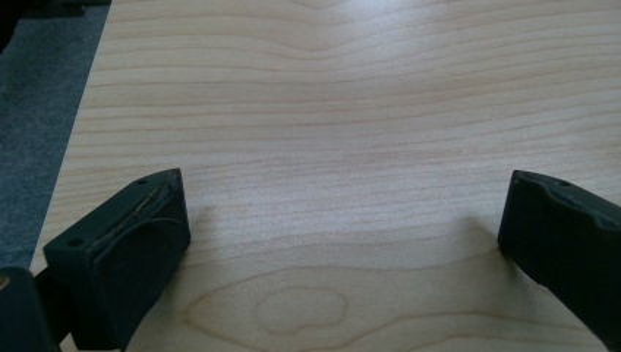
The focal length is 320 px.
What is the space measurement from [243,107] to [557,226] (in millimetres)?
97

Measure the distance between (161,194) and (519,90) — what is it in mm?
126

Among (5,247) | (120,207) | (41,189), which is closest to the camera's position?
(120,207)

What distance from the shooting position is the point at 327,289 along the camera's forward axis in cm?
9.0

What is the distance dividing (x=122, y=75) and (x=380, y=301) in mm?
123

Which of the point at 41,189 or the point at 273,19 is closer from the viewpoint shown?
the point at 273,19

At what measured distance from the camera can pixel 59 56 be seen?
2.938 ft

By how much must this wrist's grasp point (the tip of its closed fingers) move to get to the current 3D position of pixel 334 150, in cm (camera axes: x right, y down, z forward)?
(-0.2, -1.1, -0.3)

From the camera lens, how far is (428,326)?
8.6 cm

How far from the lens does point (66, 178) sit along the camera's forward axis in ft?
0.345

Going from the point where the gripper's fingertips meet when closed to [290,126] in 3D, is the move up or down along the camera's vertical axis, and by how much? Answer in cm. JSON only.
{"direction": "up", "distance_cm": 1.9}

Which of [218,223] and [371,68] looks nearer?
[218,223]

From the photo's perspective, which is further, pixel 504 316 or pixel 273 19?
pixel 273 19

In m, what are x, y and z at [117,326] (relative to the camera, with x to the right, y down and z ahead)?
(-0.037, 0.029, 0.061)

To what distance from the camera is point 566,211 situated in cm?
6.3

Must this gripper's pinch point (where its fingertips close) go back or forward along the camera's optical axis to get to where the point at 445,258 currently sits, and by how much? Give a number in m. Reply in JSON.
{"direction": "back", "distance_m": 0.019}

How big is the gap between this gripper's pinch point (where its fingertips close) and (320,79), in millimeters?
40

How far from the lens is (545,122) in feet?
0.367

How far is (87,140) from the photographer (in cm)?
11.1

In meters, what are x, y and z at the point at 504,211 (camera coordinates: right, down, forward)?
(0.053, 0.010, 0.086)

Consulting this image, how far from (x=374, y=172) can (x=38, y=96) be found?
3.504 feet

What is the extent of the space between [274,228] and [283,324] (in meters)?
0.027

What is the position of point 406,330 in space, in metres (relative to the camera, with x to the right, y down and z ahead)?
(0.026, 0.042, 0.085)

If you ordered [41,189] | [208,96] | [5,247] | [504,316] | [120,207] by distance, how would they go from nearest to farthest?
[120,207] < [504,316] < [208,96] < [5,247] < [41,189]

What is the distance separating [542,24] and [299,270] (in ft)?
0.462

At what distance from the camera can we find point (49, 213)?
0.100m

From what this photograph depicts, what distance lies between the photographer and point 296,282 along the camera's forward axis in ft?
0.298
